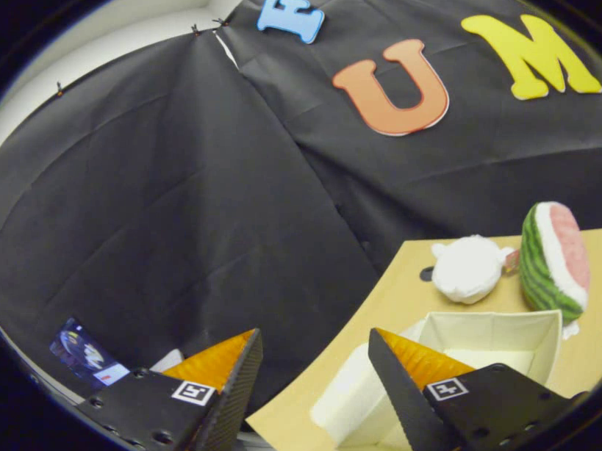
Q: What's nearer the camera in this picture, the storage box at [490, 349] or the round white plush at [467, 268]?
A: storage box
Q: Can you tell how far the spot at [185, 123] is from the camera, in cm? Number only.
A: 69.0
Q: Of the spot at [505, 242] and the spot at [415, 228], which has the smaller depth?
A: spot at [505, 242]
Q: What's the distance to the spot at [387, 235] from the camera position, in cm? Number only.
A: 87.4
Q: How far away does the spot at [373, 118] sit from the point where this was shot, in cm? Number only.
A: 64.7
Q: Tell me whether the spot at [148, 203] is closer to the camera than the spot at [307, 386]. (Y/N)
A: N
